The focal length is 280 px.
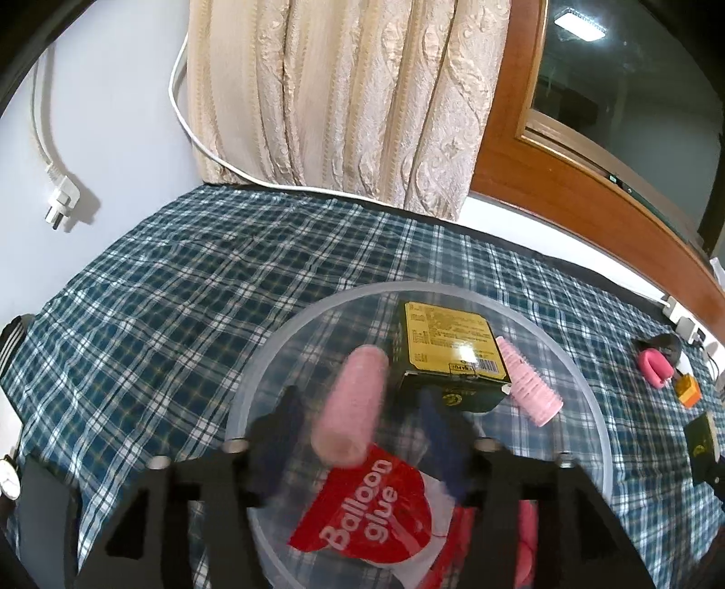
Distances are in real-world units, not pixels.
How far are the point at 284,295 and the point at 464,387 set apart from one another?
15.4cm

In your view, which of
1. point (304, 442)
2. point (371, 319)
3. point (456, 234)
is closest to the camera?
point (304, 442)

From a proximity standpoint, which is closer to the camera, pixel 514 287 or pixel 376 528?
pixel 376 528

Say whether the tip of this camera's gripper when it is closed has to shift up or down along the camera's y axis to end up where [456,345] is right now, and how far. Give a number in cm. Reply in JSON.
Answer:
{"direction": "up", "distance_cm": 1.9}

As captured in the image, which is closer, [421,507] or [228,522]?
[228,522]

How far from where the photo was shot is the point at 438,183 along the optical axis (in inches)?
13.51

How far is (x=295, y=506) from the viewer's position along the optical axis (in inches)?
4.43

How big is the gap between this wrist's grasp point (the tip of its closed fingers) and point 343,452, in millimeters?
32

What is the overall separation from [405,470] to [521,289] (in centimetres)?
25.6

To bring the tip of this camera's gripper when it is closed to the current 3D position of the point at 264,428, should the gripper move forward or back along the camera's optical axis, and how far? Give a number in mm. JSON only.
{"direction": "back", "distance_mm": 48}

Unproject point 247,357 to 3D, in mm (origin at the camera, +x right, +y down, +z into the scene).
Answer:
(-78, 26, 173)

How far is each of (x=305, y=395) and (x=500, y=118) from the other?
15.29 inches

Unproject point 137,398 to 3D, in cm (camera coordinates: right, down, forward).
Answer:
(-14.7, 5.1, 13.0)

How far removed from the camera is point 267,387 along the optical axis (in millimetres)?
134

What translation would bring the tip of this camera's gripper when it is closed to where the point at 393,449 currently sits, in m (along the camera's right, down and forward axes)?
(0.016, 0.038, 0.011)

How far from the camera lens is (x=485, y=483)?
0.204 feet

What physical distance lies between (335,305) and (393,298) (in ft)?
0.14

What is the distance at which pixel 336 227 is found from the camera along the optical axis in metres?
0.31

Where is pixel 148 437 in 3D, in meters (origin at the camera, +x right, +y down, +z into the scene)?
(-0.127, 0.070, 0.117)

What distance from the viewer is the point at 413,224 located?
35.2 centimetres

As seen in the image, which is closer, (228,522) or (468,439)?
(228,522)

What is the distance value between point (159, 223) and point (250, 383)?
31.6 centimetres

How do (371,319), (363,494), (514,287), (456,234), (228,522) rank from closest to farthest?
1. (228,522)
2. (363,494)
3. (371,319)
4. (514,287)
5. (456,234)

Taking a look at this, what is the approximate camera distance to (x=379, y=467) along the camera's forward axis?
11.0cm

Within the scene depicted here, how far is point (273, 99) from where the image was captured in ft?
0.84

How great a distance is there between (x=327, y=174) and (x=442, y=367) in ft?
1.09

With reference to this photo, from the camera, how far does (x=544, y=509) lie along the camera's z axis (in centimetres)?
5.2
